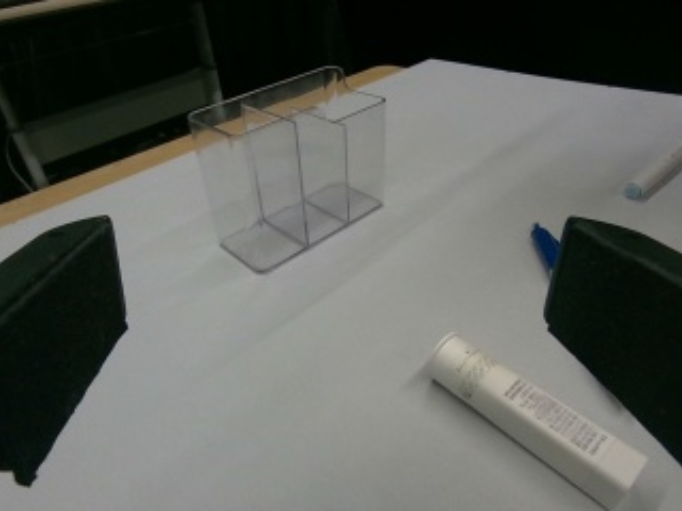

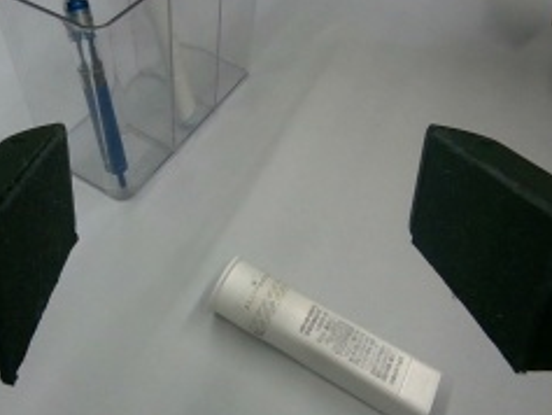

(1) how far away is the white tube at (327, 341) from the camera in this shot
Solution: 19.7 cm
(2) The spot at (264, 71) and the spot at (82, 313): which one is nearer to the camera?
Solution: the spot at (82, 313)
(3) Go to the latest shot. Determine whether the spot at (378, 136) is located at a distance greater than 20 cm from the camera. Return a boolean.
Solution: true
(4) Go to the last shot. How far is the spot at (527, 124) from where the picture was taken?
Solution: 31.9 cm
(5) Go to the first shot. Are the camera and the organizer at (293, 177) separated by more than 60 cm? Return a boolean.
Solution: false
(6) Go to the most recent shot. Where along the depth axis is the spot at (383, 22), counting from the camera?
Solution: 36.7 cm
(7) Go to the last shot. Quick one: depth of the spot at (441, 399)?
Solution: 21.3 cm
